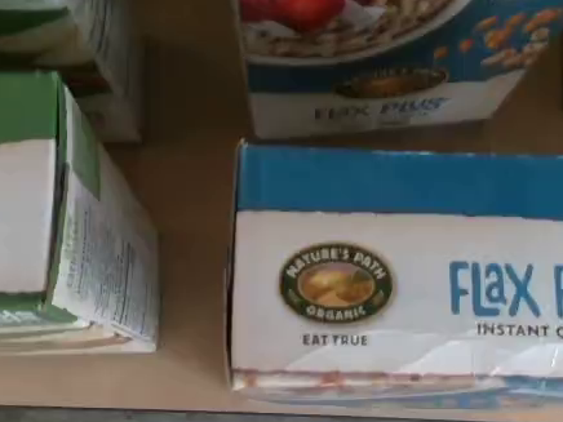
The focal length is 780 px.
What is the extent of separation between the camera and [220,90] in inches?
16.53

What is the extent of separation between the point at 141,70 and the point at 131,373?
6.17 inches

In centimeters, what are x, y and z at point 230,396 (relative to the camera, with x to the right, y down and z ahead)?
(-2.6, 9.5, 39.3)

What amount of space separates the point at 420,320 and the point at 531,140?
0.824 feet

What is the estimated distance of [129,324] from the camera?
1.023ft

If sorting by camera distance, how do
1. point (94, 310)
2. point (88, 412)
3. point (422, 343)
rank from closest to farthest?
point (422, 343) < point (94, 310) < point (88, 412)

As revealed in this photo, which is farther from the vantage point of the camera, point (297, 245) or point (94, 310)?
point (94, 310)

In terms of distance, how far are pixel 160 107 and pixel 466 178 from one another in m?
0.24

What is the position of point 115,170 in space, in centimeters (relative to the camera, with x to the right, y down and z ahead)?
(-6.1, -1.5, 28.7)

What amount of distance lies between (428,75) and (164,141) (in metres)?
0.15

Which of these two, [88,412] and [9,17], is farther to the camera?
[88,412]

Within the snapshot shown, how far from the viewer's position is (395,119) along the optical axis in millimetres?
394

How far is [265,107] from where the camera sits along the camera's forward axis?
364 mm

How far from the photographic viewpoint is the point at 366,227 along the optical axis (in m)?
0.20

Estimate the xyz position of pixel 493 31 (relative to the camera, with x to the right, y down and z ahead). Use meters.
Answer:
(0.081, -0.068, 0.304)

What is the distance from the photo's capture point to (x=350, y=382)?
0.20m

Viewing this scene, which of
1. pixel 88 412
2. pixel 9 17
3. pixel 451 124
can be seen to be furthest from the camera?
pixel 88 412

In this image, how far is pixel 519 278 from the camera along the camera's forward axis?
0.20m

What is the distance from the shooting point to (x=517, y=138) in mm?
419

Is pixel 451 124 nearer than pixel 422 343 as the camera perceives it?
No

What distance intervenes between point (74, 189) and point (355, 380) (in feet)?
0.31

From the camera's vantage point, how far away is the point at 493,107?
0.40 metres

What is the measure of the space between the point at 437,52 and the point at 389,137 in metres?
0.10
